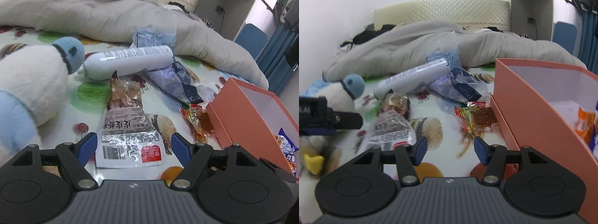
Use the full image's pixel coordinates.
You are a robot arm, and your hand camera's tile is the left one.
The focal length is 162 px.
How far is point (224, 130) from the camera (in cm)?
31.4
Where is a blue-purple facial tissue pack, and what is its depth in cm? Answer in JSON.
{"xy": [175, 83], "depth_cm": 36.1}
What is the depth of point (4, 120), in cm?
11.1
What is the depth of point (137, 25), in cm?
47.1
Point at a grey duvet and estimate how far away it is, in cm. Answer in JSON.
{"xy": [91, 10], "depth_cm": 42.0}
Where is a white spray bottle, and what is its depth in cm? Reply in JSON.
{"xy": [128, 61], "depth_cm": 33.1}
